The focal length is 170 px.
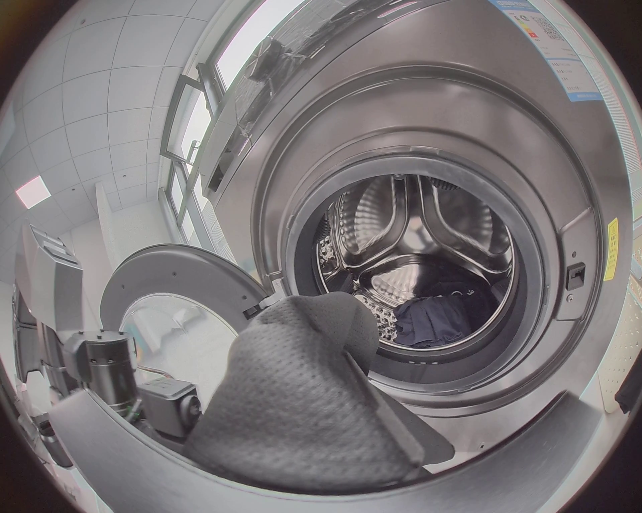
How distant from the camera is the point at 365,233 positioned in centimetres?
49.5

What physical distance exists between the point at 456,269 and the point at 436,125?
0.386m

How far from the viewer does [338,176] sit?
0.156m

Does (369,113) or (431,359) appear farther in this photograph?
(431,359)

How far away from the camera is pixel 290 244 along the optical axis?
0.763ft

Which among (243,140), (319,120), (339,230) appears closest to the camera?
(319,120)

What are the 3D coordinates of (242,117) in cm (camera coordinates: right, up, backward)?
(-10.4, 18.2, -17.8)

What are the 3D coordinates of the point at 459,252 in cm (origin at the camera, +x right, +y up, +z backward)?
(32.3, 0.8, -34.1)

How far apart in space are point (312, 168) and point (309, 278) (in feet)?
0.595

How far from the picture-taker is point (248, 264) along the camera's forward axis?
1.072 ft

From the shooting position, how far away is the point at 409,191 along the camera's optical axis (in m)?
0.368

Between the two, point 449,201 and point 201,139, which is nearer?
point 449,201

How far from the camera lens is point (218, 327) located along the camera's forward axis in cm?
25.1

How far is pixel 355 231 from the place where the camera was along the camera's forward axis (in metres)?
0.517

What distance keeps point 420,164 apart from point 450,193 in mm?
304

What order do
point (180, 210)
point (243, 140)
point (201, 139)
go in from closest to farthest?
point (243, 140)
point (201, 139)
point (180, 210)

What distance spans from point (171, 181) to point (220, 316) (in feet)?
12.522

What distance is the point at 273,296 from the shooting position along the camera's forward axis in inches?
11.75

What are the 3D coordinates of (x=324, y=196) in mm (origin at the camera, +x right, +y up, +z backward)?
(3, 62, -175)

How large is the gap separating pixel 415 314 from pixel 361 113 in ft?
1.128

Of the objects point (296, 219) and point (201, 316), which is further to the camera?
point (201, 316)

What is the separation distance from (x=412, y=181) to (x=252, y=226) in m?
0.358

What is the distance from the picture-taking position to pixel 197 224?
7.427 ft
